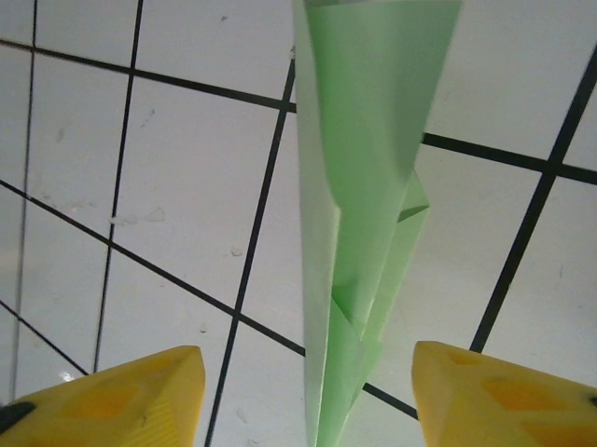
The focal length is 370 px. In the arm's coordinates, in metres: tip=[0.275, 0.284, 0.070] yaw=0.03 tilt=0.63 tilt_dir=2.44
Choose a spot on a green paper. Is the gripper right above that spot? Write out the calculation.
Green paper: pixel (369, 58)
Spot straight below the gripper: (374, 309)
Gap right in the picture ≈ 0.001 m
Gap up in the picture ≈ 0.092 m
Picture right, in the arm's axes = (cos(yaw), sin(yaw)) = (cos(0.03), sin(0.03)) = (1.000, 0.030)
Picture up, in the arm's axes = (-sin(yaw), cos(yaw)) = (-0.030, 1.000)
Move = gap right × picture right + gap up × picture up = 0.001 × (1.000, 0.030) + 0.092 × (-0.030, 1.000) = (-0.002, 0.092) m
Goal = tip + move = (0.275, 0.284) + (-0.002, 0.092) = (0.273, 0.376) m
Distance to move = √((-0.002)² + 0.092²) = 0.092 m
Lined up (within 0.02 m)? 0.092 ≥ 0.02, so no
